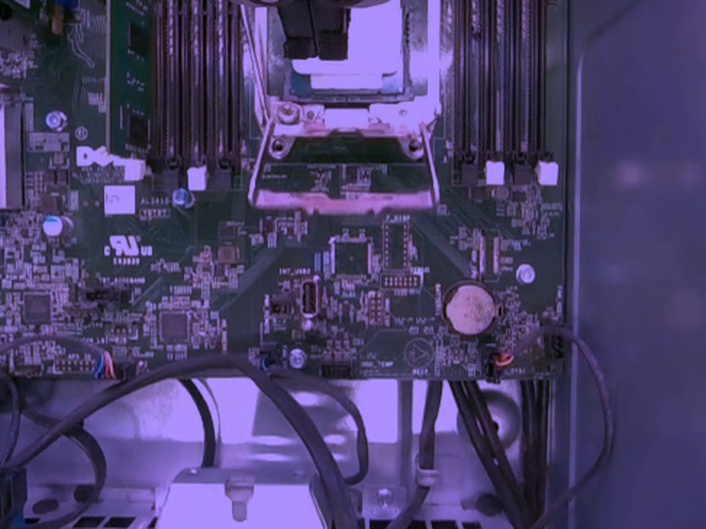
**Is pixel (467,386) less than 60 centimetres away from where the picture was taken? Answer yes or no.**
Yes.

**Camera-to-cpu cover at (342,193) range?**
Approx. 23.3 centimetres.

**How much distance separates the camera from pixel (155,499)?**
Approx. 25.7 centimetres.

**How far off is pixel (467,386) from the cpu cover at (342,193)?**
Approx. 9.9 centimetres.

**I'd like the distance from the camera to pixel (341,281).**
Approx. 23.9 centimetres.

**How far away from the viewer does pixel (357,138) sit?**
Approx. 23.5 centimetres.

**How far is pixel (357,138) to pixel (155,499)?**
Approx. 18.2 centimetres.

